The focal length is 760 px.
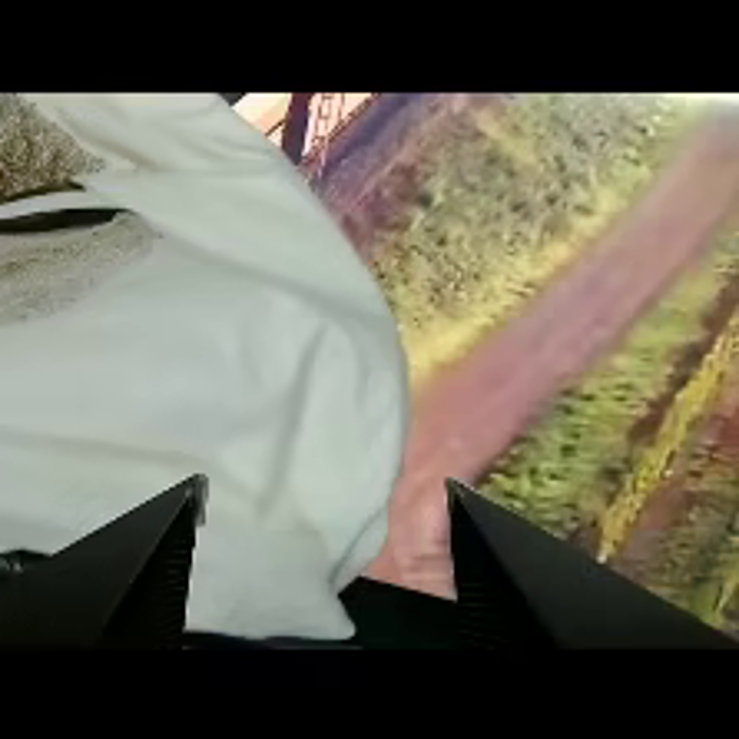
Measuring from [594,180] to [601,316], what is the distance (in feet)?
0.185

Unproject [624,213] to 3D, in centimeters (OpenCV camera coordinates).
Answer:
(10.5, -6.4, 32.7)

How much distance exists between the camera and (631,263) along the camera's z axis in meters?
0.326

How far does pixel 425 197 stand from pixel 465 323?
0.057m

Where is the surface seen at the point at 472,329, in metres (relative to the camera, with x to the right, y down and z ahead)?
(0.044, -0.017, 0.332)

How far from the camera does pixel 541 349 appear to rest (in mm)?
330

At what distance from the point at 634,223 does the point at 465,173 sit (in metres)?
0.073

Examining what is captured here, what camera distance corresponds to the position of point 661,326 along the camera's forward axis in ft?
1.065

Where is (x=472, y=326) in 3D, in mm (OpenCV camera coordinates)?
(44, -18, 332)

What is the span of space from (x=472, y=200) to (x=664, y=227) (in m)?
0.078

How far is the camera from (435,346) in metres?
0.332

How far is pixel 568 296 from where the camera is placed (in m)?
0.329

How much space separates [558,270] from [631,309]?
1.34 inches

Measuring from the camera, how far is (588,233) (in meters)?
0.328

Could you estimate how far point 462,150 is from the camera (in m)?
0.335

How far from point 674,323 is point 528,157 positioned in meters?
0.092

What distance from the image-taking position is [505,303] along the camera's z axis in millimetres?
331

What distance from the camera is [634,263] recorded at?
0.326 m
